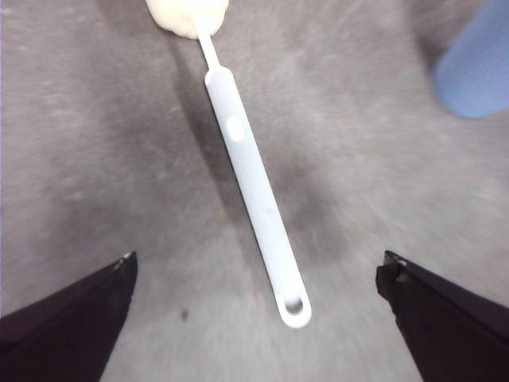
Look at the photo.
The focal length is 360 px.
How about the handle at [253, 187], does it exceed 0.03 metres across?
nope
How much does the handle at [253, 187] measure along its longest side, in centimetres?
17.2 centimetres
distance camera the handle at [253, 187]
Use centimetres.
22.4 centimetres
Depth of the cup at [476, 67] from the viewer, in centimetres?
23.7 centimetres
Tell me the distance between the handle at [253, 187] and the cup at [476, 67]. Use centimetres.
16.6 centimetres
